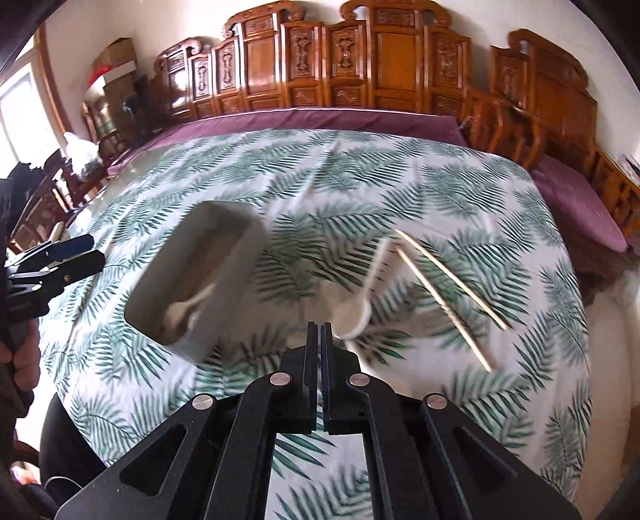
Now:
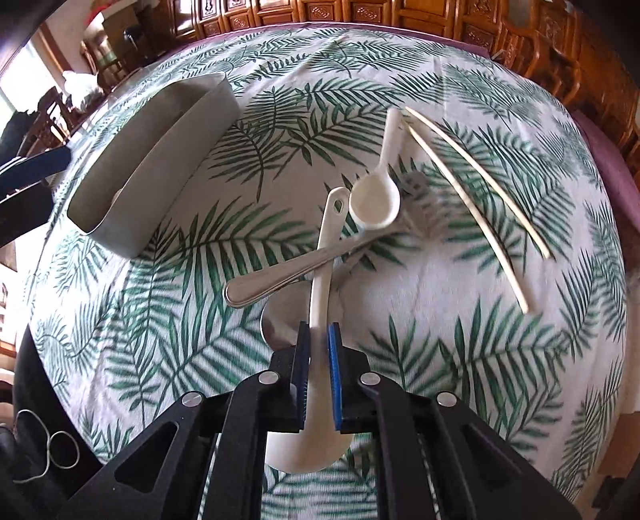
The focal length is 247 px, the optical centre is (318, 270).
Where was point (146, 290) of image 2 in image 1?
[218, 389]
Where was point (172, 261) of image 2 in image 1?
[240, 367]
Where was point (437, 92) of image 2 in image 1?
[418, 205]
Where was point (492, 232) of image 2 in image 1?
[461, 322]
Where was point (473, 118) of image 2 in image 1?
[447, 225]
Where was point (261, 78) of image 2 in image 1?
[276, 198]
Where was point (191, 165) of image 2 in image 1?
[239, 289]
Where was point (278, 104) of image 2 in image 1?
[298, 231]
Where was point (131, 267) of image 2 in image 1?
[198, 370]
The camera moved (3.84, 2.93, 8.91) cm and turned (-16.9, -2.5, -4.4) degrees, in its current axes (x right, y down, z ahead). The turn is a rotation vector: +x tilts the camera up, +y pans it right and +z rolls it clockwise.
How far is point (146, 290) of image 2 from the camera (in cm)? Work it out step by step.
Match in image 1: (218, 389)
Lens distortion: too large to triangulate
Estimated depth ≈ 16.2 cm
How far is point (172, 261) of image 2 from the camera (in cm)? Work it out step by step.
Match in image 1: (240, 367)
Lens distortion: too large to triangulate
Estimated depth ≈ 16.8 cm
